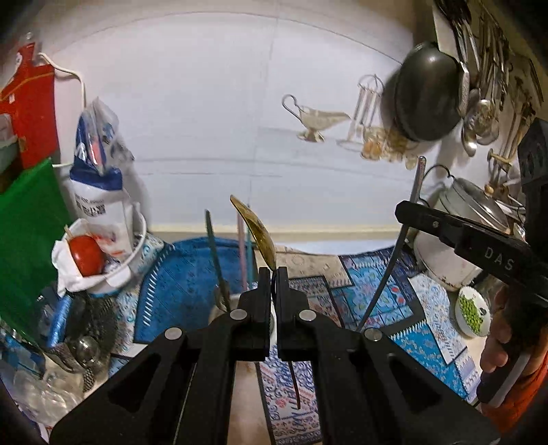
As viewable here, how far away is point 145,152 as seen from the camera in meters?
0.314

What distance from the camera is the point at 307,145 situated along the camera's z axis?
1.221 feet

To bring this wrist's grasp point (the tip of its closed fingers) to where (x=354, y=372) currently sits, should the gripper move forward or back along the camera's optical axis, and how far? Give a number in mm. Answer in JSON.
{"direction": "back", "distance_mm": 82}

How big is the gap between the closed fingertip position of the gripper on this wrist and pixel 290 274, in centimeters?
32.1

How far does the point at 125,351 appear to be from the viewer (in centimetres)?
23.2

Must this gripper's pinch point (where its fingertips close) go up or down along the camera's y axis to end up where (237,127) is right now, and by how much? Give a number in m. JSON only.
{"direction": "up", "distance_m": 0.191}

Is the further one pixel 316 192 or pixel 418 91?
pixel 316 192

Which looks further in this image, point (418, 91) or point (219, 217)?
point (219, 217)

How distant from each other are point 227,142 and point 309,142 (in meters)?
0.149

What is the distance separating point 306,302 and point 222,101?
12.64 inches

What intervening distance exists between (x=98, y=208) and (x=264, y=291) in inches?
10.88

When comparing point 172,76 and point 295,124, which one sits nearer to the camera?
point 172,76

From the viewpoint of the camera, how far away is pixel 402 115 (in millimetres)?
314

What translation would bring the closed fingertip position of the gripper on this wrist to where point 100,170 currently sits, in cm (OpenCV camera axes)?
(-20.3, -9.3, 4.8)

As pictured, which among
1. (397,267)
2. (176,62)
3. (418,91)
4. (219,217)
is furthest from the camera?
(397,267)

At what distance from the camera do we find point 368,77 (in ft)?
0.961

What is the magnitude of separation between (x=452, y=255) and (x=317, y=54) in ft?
1.780

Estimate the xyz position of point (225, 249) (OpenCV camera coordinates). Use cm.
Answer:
(-10.9, 6.5, 45.9)

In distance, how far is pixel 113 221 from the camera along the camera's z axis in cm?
24.2

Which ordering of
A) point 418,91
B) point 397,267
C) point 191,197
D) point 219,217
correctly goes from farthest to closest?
point 397,267 > point 219,217 > point 191,197 > point 418,91

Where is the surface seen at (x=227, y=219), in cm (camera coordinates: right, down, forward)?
(-10.1, -0.3, 44.7)

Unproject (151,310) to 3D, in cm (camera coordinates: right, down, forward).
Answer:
(-22.1, 16.2, 30.9)

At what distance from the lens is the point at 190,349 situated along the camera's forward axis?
0.200 feet

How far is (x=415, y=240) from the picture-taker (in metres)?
0.545

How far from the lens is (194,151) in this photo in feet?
1.109

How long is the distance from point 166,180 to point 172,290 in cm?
21.1

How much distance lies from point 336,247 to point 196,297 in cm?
35.0
